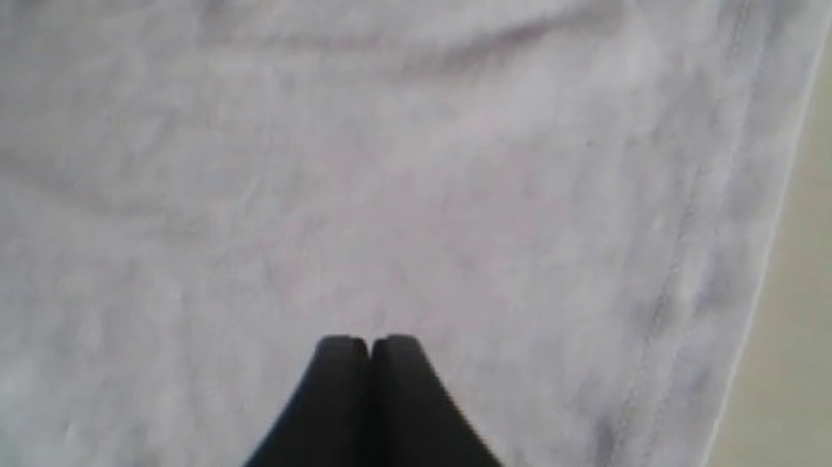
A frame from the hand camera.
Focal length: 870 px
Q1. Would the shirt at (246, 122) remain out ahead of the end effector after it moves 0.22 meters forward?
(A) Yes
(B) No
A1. (B)

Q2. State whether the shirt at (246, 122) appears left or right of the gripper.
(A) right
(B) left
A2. (B)

